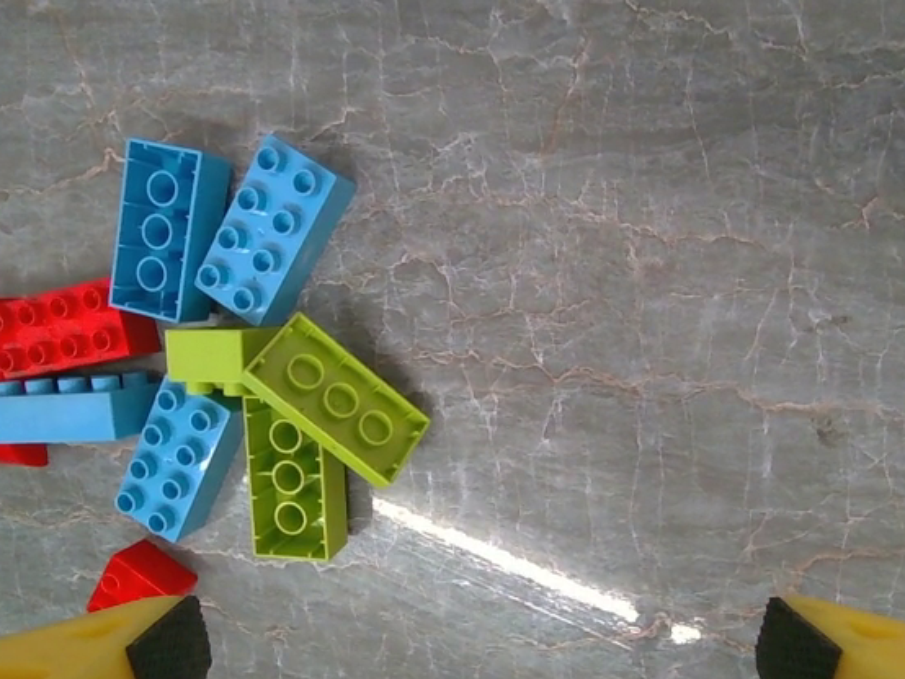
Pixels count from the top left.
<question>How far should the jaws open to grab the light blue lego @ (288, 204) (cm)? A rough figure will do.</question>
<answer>4cm.</answer>
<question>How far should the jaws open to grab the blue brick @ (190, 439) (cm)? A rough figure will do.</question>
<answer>3cm.</answer>
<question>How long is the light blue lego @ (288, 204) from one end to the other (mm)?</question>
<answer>62mm.</answer>
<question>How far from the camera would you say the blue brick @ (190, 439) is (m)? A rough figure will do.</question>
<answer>0.25m.</answer>
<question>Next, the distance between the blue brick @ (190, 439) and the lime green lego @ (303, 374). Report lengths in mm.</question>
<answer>61mm.</answer>
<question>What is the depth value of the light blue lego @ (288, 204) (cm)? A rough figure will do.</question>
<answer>23cm.</answer>
